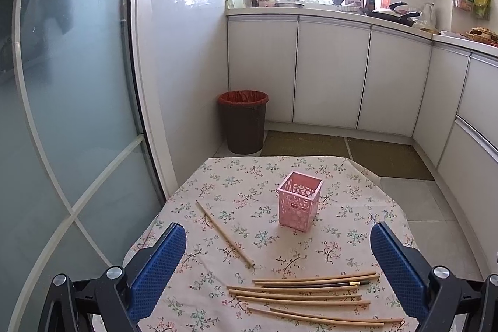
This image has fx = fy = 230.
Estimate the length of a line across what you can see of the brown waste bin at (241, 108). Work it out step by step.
Actual size ≈ 23.2 cm
Edge pixels: (221, 122), (264, 122)
Size in the image = 264 - 221 = 43 px
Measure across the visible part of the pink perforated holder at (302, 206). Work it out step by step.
Actual size ≈ 11.8 cm
Edge pixels: (289, 226), (305, 174)
Size in the image = √((305 - 289)² + (226 - 174)²) = 54 px
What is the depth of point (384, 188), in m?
1.027
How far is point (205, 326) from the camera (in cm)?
29.0
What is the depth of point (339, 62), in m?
1.158
